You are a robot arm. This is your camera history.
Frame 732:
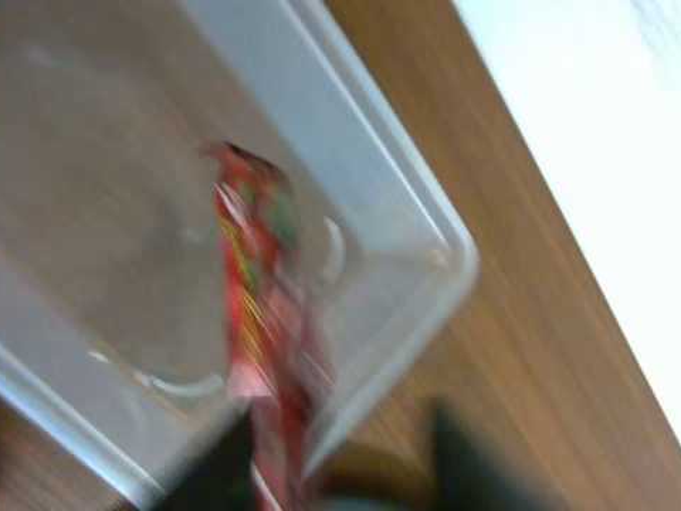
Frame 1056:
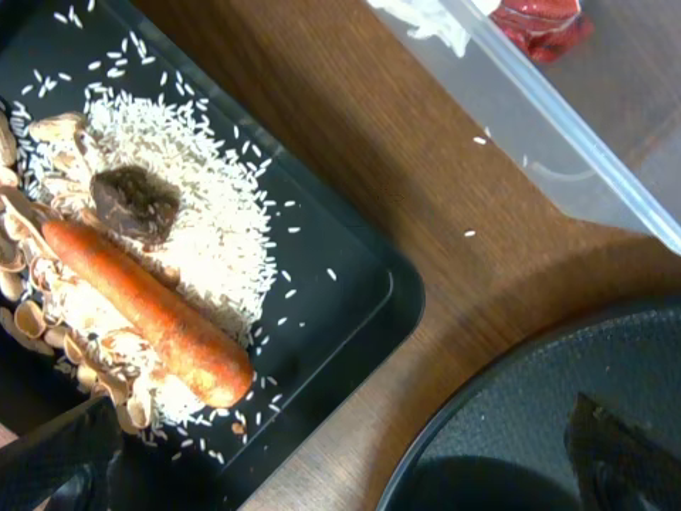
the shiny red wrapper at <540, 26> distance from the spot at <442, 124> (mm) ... 63
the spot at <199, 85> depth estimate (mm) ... 237
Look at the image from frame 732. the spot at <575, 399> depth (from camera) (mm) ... 419
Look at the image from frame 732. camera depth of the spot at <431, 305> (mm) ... 233
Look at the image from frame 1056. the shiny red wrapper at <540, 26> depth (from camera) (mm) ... 210
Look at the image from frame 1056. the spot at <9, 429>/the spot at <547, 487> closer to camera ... spot at <9, 429>
